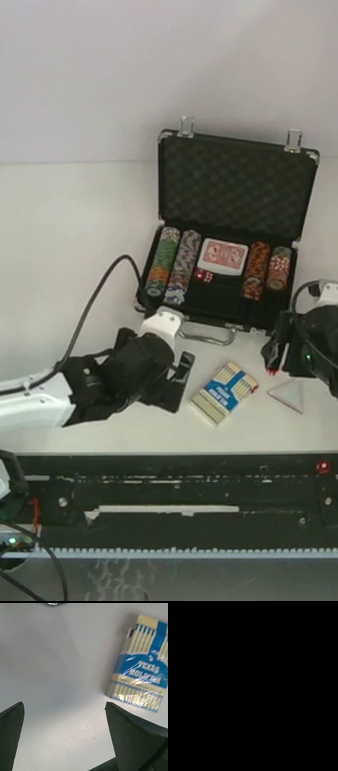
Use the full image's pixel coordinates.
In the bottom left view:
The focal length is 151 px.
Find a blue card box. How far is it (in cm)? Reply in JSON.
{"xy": [146, 670], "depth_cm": 18.5}
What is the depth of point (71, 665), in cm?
19.9
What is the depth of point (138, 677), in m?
0.19
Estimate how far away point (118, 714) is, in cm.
11.4
